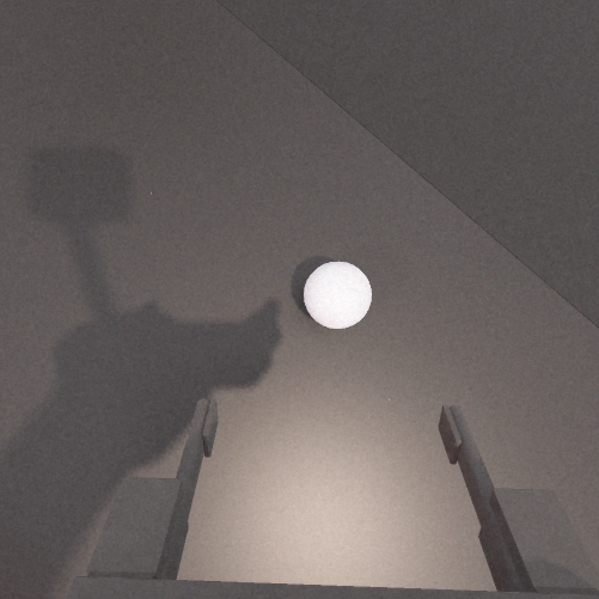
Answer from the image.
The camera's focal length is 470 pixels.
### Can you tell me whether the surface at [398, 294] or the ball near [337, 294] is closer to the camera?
ball near [337, 294]

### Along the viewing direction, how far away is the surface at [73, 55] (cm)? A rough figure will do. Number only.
32

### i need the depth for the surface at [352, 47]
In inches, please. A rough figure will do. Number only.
45

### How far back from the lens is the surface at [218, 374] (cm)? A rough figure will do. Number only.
30

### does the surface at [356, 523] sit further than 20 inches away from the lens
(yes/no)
No.

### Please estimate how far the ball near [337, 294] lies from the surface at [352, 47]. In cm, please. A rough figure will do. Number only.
106

